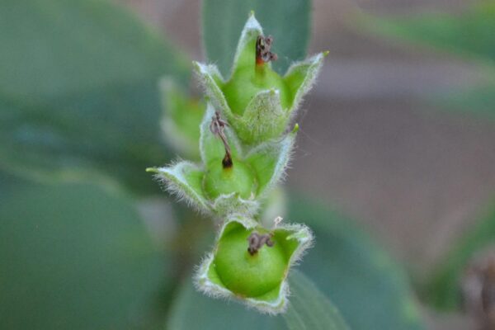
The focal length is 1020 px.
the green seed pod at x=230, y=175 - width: 12 mm.
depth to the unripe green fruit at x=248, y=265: 85 mm.
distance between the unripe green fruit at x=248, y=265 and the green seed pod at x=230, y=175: 8 mm.
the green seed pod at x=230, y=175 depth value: 88 mm.
